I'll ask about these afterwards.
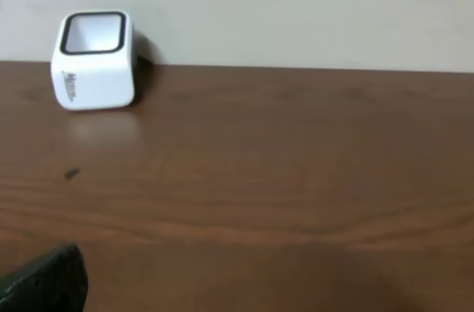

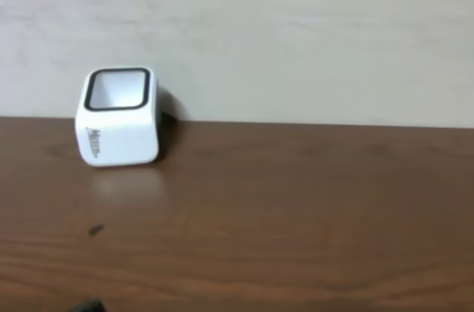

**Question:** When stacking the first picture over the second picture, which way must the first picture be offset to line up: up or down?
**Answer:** down

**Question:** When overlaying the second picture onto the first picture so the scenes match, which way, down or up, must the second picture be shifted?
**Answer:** up

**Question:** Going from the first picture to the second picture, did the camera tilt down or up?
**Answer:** up

